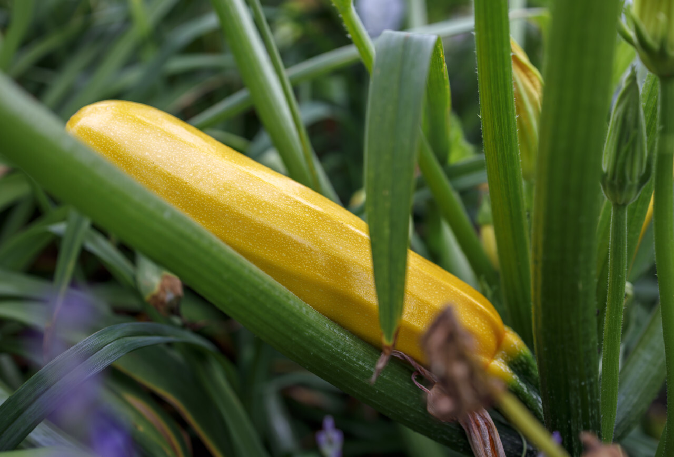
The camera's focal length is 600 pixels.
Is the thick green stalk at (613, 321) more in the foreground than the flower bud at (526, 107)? Yes.
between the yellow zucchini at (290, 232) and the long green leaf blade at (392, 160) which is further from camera yellow zucchini
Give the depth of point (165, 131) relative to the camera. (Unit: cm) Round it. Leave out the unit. 24
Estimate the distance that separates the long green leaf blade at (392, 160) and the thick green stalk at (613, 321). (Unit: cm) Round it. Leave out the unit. 10
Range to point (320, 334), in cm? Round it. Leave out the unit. 21
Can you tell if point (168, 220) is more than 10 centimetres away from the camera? Yes.
